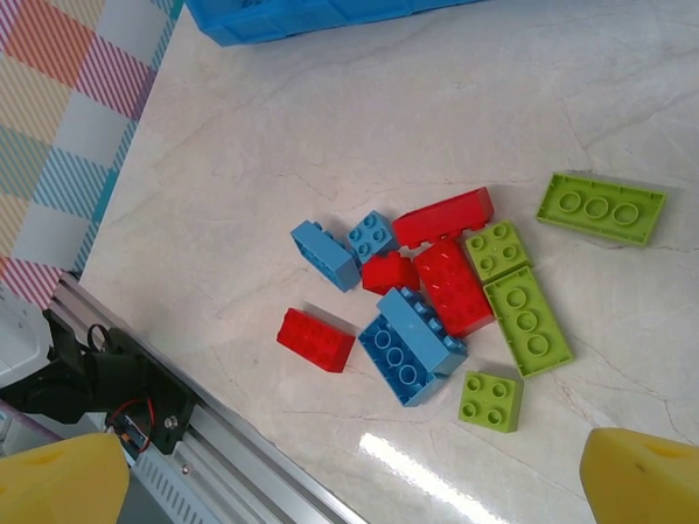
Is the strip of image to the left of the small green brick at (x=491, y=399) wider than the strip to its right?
yes
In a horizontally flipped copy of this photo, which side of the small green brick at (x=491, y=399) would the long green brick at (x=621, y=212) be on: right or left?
left
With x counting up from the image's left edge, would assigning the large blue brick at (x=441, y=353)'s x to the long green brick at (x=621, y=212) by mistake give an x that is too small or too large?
too small
